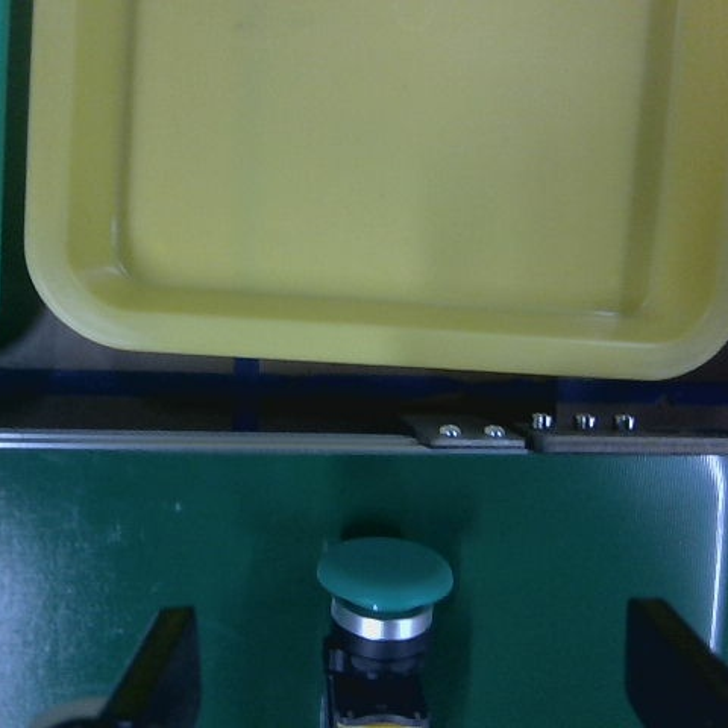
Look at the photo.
[INFO] the green-capped button at (376, 575) real-world length: 4.0 cm
[INFO] front-most of the yellow tray at (492, 185), the green-capped button at (376, 575): the green-capped button
